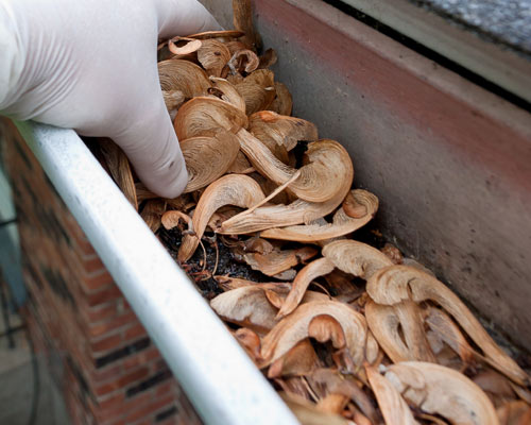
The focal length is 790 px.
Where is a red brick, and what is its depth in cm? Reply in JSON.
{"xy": [122, 381], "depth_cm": 186.3}
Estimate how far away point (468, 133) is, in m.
0.989
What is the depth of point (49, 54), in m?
0.992
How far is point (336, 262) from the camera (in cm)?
103.3
